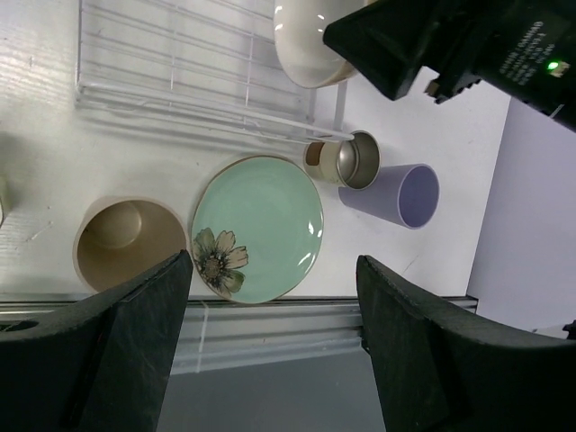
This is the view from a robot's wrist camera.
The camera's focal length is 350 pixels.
Prompt: Taking error as where the robot ended minus where it should be, in image x increasing rightward: if it should be at the tan cup seen at 127,234 but ended at the small metal cup seen at 348,164, is the error negative or positive?
Response: positive

Prompt: Plotting raw top-origin pixel (x, y) centers on a standard y-up chart, which point sits nearer the chart's bottom, the tan cup seen at 127,234 or the small metal cup seen at 348,164?
Response: the small metal cup

Prompt: If the gripper's shell got scuffed by the small metal cup seen at 348,164, which side, left or right in the camera's view, would the scuff most likely be on?
Response: right

Prompt: Tapping the tan cup seen at 127,234 on its right edge sends it which way, away from the centre or toward the centre of the image?
Response: away from the centre

